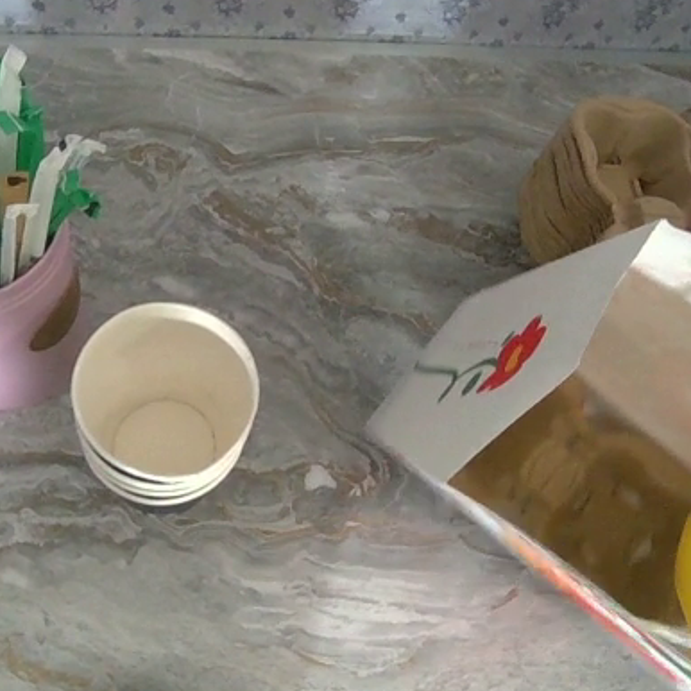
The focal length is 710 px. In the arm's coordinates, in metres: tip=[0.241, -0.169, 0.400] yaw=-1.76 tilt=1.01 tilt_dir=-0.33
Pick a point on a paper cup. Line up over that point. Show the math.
Paper cup: pixel (167, 385)
Where the gripper would land: (186, 675)
Error right in the image ≈ -0.029 m
Error up in the image ≈ 0.149 m
Image right, in the arm's axes = (cos(yaw), sin(yaw)) = (cos(-1.76), sin(-1.76)) = (-0.188, -0.982)
Image up, in the arm's axes = (-sin(yaw), cos(yaw)) = (0.982, -0.188)
Move = error right × image right + error up × image up = -0.029 × (-0.188, -0.982) + 0.149 × (0.982, -0.188) = (0.152, 0.000) m
New position = tip + move = (0.241, -0.169) + (0.152, 0.000) = (0.393, -0.169) m
Distance to move = √(0.152² + 0.000²) = 0.152 m
Lined up before the move (within 0.02 m)? 0.152 ≥ 0.02, so no
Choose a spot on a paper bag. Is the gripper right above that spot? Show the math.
Paper bag: pixel (659, 341)
Where the gripper would land: (186, 675)
Error right in the image ≈ 0.186 m
Error up in the image ≈ 0.124 m
Image right, in the arm's axes = (cos(yaw), sin(yaw)) = (cos(-1.76), sin(-1.76)) = (-0.188, -0.982)
Image up, in the arm's axes = (-sin(yaw), cos(yaw)) = (0.982, -0.188)
Move = error right × image right + error up × image up = 0.186 × (-0.188, -0.982) + 0.124 × (0.982, -0.188) = (0.087, -0.206) m
New position = tip + move = (0.241, -0.169) + (0.087, -0.206) = (0.328, -0.375) m
Distance to move = √(0.087² + (-0.206)²) = 0.224 m
Lined up (within 0.02 m)? 0.224 ≥ 0.02, so no
